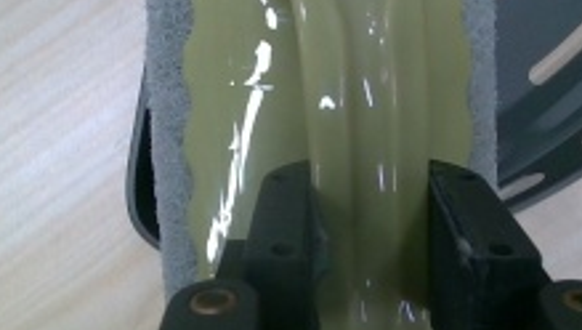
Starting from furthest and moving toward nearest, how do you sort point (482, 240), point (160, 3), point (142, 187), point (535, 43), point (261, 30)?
point (535, 43) → point (142, 187) → point (160, 3) → point (261, 30) → point (482, 240)

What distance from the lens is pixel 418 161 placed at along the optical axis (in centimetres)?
9.7

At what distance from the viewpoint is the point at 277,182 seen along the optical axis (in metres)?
0.095

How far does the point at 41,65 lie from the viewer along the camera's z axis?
0.749 ft

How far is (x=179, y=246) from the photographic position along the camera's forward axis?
5.42 inches

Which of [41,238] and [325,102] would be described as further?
[41,238]

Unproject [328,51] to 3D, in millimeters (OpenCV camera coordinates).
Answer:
(6, -18, 93)

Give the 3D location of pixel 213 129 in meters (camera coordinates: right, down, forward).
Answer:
(-0.016, -0.007, 0.120)

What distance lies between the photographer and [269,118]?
0.111m

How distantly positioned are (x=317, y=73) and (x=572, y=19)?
0.186 meters

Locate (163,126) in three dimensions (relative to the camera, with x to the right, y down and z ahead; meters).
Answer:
(-0.029, -0.009, 0.134)

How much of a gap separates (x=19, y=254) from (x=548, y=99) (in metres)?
0.228

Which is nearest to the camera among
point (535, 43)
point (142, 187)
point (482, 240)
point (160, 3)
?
point (482, 240)

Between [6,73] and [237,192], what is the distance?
0.153 m

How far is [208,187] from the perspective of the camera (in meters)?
0.125

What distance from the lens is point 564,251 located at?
25.0 centimetres

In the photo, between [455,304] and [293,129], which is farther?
[293,129]

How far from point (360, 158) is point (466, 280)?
2.8 cm

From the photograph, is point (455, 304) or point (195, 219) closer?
point (455, 304)

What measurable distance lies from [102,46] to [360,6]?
159 mm

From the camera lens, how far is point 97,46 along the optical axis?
228 millimetres

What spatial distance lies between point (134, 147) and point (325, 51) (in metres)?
0.139

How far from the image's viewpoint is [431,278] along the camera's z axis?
9.5 cm
